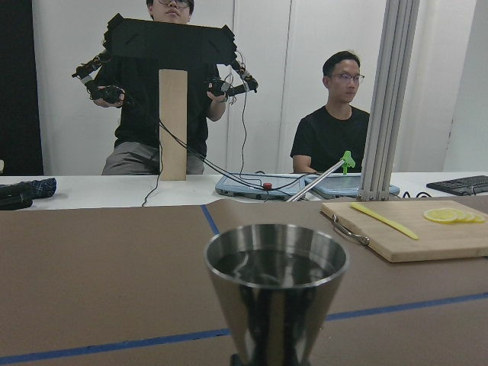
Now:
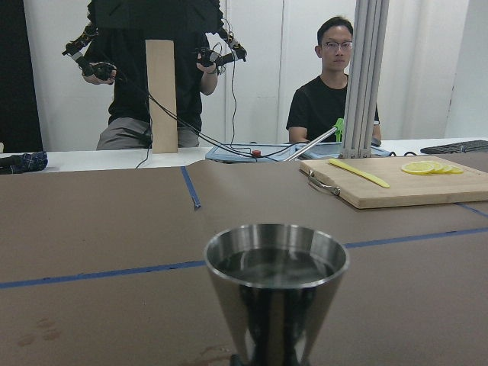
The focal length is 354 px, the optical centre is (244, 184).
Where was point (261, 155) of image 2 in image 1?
[272, 187]
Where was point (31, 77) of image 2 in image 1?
[36, 95]
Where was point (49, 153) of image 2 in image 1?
[57, 179]
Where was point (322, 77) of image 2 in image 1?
[328, 107]
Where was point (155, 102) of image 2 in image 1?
[166, 130]
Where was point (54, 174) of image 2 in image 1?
[74, 211]
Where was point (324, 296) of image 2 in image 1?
on the gripper
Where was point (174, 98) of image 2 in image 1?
[185, 127]
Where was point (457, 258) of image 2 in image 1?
out of view
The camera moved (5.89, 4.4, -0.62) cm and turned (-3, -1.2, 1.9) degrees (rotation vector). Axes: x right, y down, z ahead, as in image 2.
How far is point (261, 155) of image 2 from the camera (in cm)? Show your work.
Same point in image 1: (272, 187)
Lens distortion: small
Corrected for the turn = (272, 187) rotated by (3, 1.2, -1.9) degrees = (279, 167)
Disparity in x = 279 − 261 = 18 px
Pixels from centre = 279 − 244 = 35 px
Depth = (focal length × move right − pixels from centre × move ahead) / disparity = (354 × 5.89 − 35 × (-0.62)) / 18 = (2085.06 − (-21.7)) / 18 = 2106.76 / 18 = 117.0 cm
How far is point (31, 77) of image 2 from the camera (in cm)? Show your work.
Same point in image 1: (36, 95)
Lens distortion: small
Corrected for the turn = (36, 95) rotated by (3, 1.2, -1.9) degrees = (40, 83)
Disparity in x = 40 − 31 = 9 px, too small to triangulate
Depth by eye ≈ 211.9 cm
